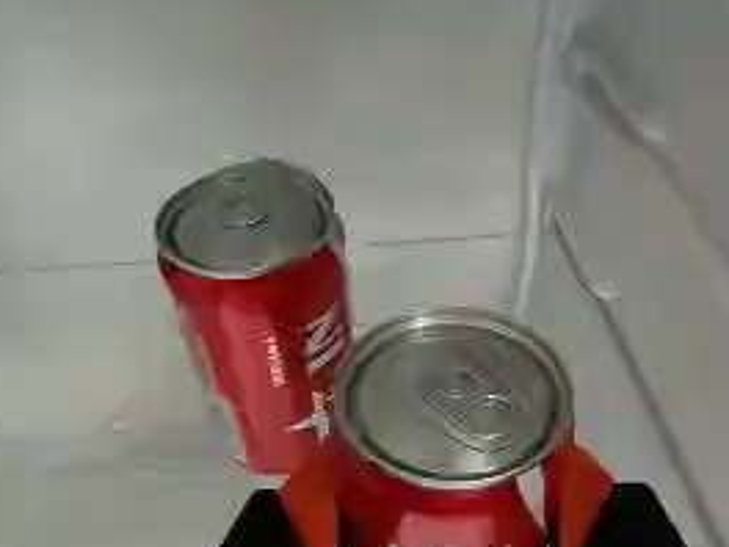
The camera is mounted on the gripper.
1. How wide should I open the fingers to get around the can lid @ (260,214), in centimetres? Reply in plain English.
The real-world width of the can lid @ (260,214) is close to 5.1 centimetres.
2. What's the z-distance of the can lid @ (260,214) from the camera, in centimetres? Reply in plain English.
In this image, the depth of the can lid @ (260,214) is roughly 19.4 centimetres.
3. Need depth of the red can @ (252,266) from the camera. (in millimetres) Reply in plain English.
Along the camera's viewing axis, the red can @ (252,266) is 182 millimetres out.
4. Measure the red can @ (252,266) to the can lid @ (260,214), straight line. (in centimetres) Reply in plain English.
The Euclidean distance from the red can @ (252,266) to the can lid @ (260,214) measures 2.1 centimetres.
